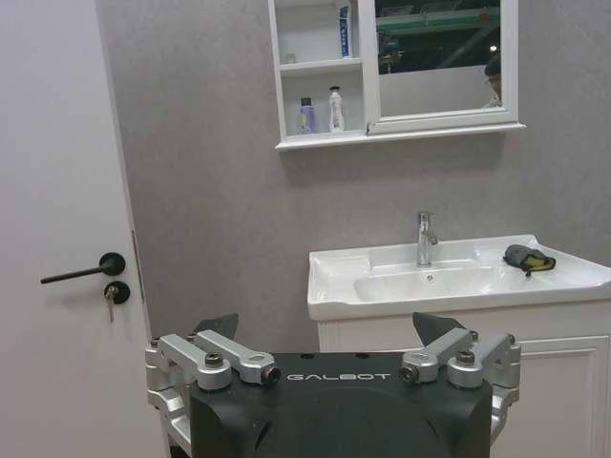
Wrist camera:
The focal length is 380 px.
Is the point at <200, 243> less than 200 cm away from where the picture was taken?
Yes.
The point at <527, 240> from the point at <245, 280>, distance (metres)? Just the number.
1.017
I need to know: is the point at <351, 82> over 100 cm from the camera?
Yes.
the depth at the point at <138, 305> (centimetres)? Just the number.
83.5
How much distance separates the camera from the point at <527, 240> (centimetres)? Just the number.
131.1
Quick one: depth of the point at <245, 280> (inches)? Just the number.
54.9
